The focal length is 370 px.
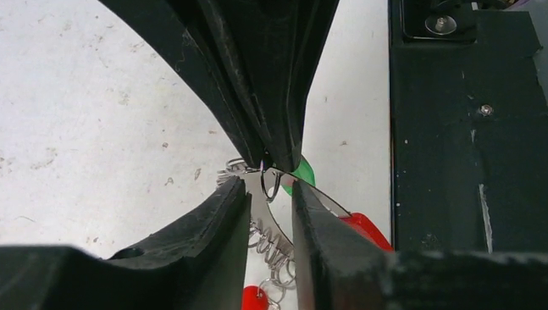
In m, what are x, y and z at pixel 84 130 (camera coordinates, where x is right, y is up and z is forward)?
(-0.178, 0.023, 0.345)

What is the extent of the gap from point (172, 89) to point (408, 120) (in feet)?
0.734

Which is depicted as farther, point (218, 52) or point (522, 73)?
point (522, 73)

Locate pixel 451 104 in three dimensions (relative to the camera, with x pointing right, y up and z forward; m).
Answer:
(0.155, 0.044, 0.316)

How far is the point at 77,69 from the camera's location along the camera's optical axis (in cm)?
38.9

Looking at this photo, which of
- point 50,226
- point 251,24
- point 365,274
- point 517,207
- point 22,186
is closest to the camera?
point 365,274

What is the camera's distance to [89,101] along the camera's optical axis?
0.364m

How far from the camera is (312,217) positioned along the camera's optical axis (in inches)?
3.91

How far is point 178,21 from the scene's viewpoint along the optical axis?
3.48 inches

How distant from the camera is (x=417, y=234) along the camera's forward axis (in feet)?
0.864

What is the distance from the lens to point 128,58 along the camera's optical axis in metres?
0.390

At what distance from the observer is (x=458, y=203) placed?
0.271 m

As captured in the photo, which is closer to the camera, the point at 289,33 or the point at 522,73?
the point at 289,33

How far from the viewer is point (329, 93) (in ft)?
1.108

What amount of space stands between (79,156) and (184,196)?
113mm

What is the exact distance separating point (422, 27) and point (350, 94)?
0.111 m

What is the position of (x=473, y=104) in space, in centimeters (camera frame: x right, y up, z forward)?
(17.4, 4.4, 31.3)

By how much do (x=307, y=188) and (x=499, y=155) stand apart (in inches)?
9.09

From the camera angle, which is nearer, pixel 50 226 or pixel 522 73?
pixel 50 226

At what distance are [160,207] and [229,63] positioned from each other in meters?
0.221

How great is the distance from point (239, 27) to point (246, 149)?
0.054 m

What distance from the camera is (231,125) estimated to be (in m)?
0.126

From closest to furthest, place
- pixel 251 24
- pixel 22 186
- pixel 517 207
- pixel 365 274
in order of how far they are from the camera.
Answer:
pixel 365 274, pixel 251 24, pixel 517 207, pixel 22 186
